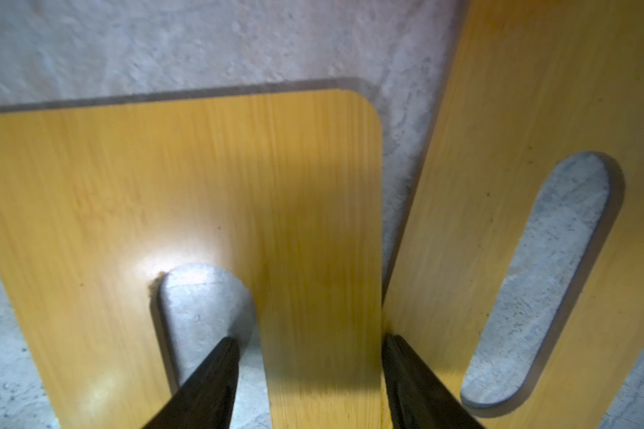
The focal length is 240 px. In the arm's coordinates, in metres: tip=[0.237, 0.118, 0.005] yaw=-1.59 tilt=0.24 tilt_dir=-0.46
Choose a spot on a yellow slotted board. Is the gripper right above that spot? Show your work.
Yellow slotted board: pixel (180, 186)
Spot straight below the gripper: (308, 349)
Gap right in the image ≈ -0.042 m
Gap up in the image ≈ 0.061 m
Image right, in the arm's axes = (cos(yaw), sin(yaw)) = (cos(-1.59), sin(-1.59)) = (-0.019, -1.000)
Image up, in the arm's axes = (-sin(yaw), cos(yaw)) = (1.000, -0.019)
Move = gap right · image right + gap up · image up = -0.042 · (-0.019, -1.000) + 0.061 · (1.000, -0.019) = (0.062, 0.041) m
New position = tip + move = (0.237, 0.118) + (0.062, 0.041) = (0.299, 0.159) m
Length of the move = √(0.062² + 0.041²) = 0.074 m
Lined up (within 0.02 m)? 0.074 ≥ 0.02, so no
